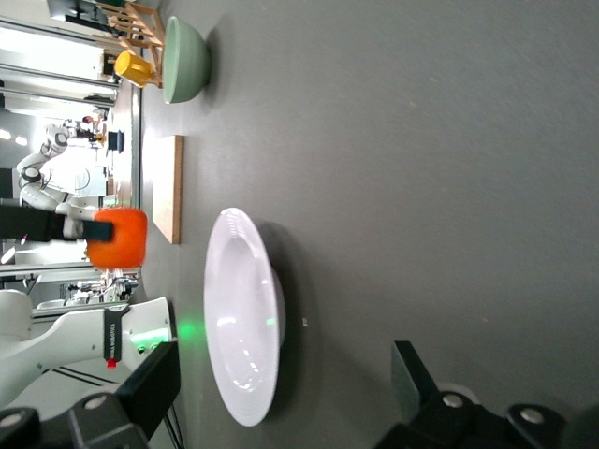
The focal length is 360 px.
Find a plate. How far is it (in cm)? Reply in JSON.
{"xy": [244, 309], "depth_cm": 41.0}
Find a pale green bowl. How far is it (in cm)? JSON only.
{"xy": [185, 58], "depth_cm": 54.2}
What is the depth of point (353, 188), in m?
0.257
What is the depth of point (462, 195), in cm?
18.0
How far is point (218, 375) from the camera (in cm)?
42.2
